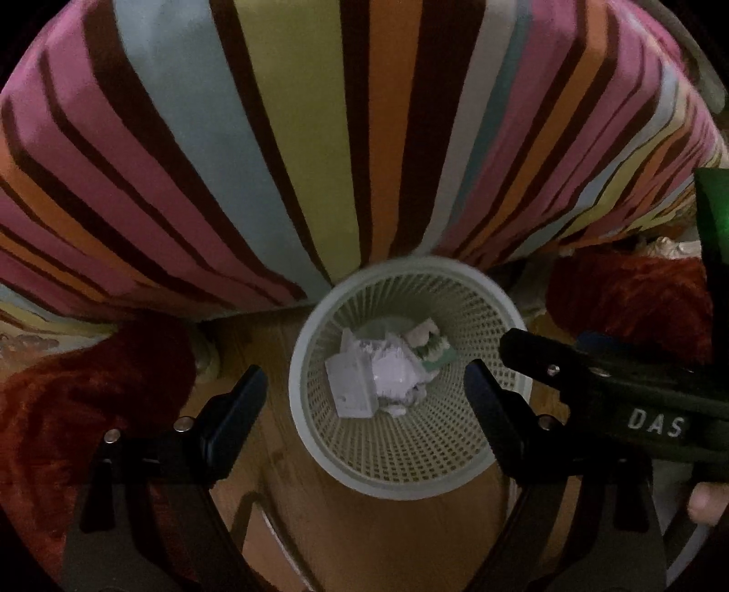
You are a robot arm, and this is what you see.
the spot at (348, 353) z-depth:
35 cm
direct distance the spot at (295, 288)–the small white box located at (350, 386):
14 cm
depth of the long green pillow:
long green pillow not visible
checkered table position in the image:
not in this picture
